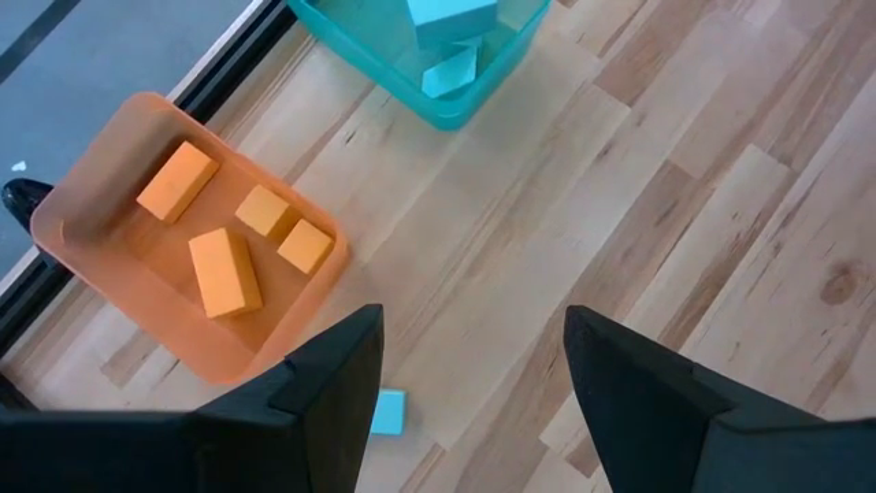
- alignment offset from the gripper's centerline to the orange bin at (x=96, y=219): 272 mm left; 36 mm down.
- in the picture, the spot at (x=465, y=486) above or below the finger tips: Below.
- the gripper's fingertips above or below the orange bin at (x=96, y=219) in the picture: Below.
